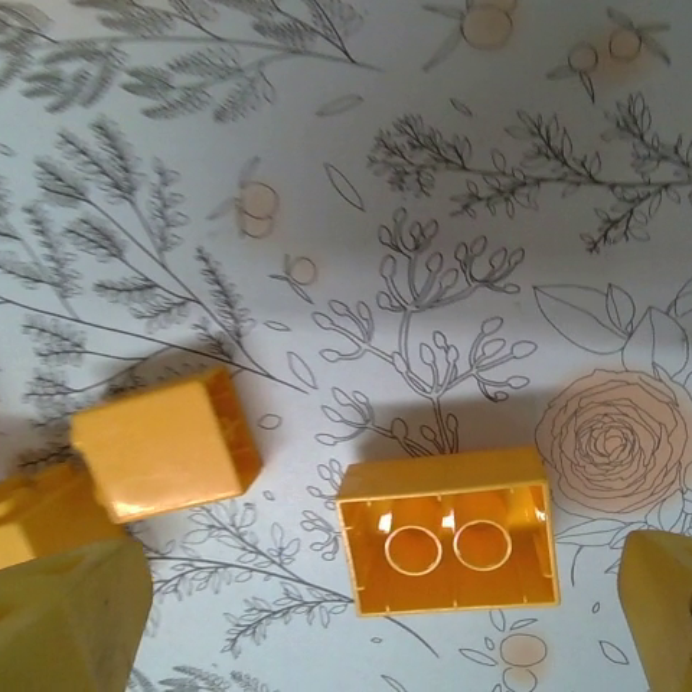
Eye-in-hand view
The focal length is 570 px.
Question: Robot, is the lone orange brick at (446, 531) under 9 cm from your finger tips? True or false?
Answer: True.

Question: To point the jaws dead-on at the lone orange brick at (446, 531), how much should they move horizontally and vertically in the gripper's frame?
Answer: 1.6 cm to the right; 2.7 cm down.

